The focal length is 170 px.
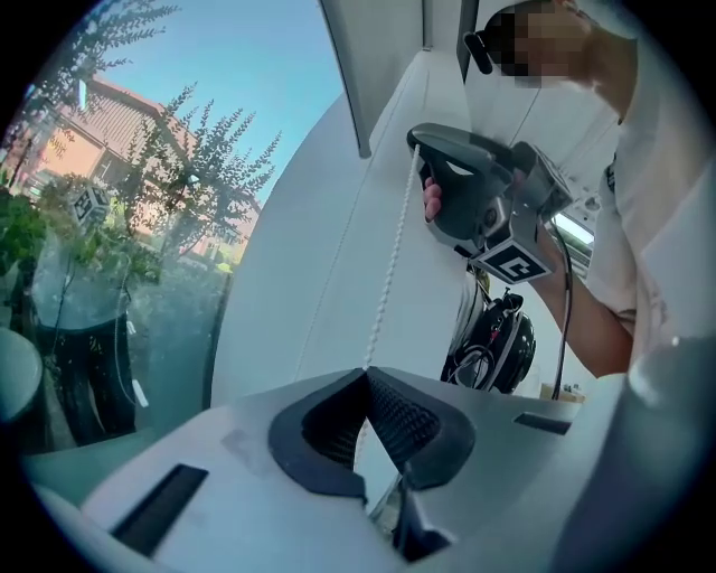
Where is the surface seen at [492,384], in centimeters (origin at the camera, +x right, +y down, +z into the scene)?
(42.9, 31.6, 41.6)

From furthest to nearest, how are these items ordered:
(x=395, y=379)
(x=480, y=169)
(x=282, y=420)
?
(x=480, y=169) > (x=395, y=379) > (x=282, y=420)

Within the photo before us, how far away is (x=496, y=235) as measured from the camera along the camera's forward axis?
5.26 inches

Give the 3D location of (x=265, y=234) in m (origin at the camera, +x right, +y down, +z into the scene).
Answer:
(-0.167, -0.093, 0.272)

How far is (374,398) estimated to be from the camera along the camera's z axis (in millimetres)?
89

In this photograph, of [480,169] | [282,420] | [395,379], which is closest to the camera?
[282,420]

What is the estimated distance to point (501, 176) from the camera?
0.394ft

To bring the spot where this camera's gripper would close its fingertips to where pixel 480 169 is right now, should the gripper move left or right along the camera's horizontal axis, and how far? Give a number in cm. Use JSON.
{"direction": "right", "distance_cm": 11.3}

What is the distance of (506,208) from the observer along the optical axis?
12.1cm

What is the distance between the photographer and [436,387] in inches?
2.73

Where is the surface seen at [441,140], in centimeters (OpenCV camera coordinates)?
(8.1, -14.6, 12.7)

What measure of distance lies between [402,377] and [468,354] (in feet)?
1.832

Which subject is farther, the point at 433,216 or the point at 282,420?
the point at 433,216

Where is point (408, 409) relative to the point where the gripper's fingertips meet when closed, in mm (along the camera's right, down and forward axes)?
(14, 1, -46)

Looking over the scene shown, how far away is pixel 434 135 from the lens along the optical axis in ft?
0.418

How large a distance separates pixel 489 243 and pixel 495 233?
13mm

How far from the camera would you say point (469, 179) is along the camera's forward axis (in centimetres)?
14.5

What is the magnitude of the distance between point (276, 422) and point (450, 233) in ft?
0.653

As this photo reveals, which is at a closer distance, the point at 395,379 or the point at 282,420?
the point at 282,420

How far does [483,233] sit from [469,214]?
0.025 metres

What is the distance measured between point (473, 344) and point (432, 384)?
0.556 m

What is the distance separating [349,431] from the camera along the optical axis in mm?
79

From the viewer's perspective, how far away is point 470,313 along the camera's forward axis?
50.3 cm

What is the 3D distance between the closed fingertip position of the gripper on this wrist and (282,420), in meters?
0.070

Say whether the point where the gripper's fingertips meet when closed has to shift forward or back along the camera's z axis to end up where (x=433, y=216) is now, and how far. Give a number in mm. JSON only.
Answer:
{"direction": "forward", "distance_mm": 55}

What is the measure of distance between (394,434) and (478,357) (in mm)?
564
